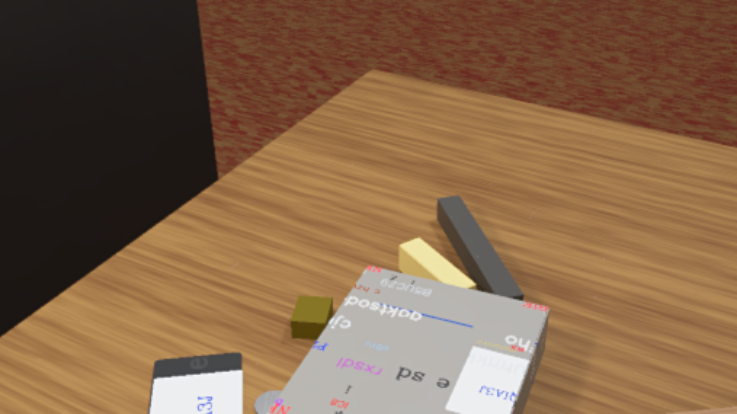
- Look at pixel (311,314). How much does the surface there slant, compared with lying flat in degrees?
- Approx. 1 degree.
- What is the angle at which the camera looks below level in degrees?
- Approx. 32 degrees.
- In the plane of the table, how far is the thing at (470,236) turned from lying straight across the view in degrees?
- Approx. 76 degrees.
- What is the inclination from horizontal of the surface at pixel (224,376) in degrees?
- Approx. 0 degrees.
